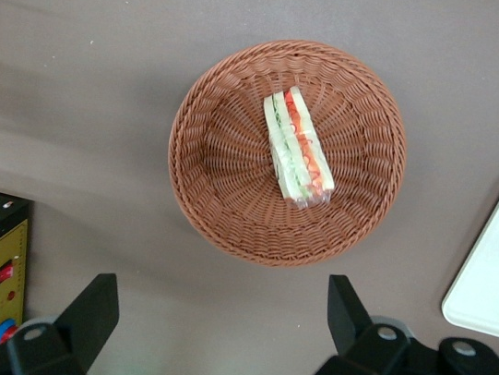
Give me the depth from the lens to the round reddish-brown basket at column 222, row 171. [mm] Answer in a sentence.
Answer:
The z-distance from the camera to the round reddish-brown basket at column 222, row 171 is 494 mm.
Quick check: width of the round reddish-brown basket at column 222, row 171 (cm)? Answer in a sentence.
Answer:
From the image, the width of the round reddish-brown basket at column 222, row 171 is estimated at 29.0 cm.
